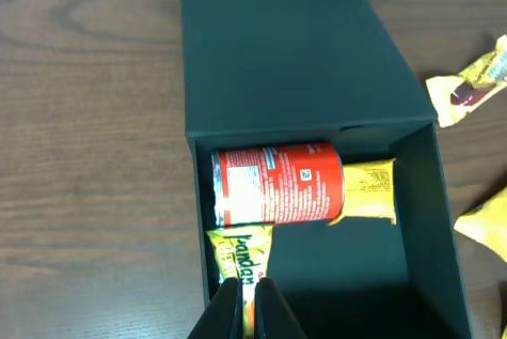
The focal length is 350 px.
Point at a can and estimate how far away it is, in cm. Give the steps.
Pixel: (279, 183)
Endpoints: (215, 189), (343, 179)
Size in the image = sqrt((343 - 215)^2 + (189 - 179)^2) = 128 px
Actual size ≈ 9.9 cm
Distance = focal length * actual size / size in the image = 350 * 9.9 / 128 = 27.1 cm
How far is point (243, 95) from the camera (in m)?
0.281
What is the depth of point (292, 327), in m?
0.065
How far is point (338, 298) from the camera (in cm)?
32.4
